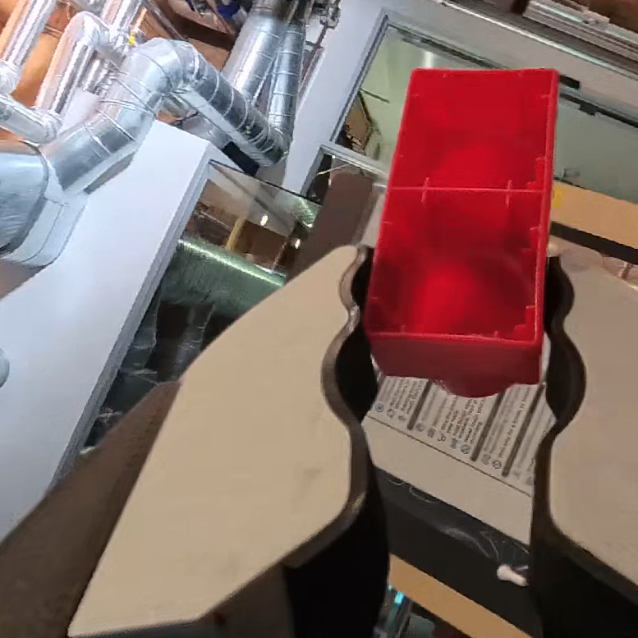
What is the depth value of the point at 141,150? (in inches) 122.2
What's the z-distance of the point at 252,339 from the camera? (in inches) 4.1
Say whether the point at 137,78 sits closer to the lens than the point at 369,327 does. no
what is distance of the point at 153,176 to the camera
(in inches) 121.0
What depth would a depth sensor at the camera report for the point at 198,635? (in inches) 2.6
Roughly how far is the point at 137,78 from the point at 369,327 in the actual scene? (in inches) 118.5
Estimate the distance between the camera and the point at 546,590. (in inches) 2.8
